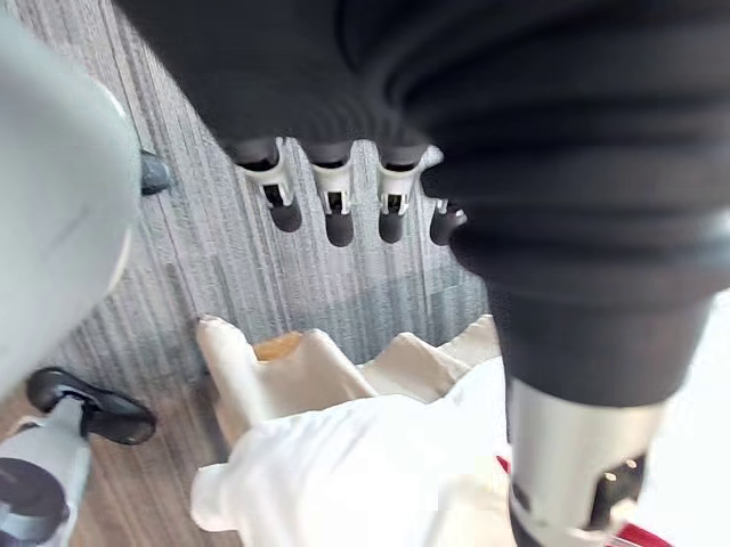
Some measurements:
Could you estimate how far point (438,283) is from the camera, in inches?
about 32.7 in
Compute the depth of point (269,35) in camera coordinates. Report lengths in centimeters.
about 6.1 cm
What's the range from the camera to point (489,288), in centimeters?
about 6.7 cm
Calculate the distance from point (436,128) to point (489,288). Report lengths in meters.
about 0.032 m
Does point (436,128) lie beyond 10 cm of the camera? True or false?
false
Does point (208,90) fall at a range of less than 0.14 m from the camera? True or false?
true
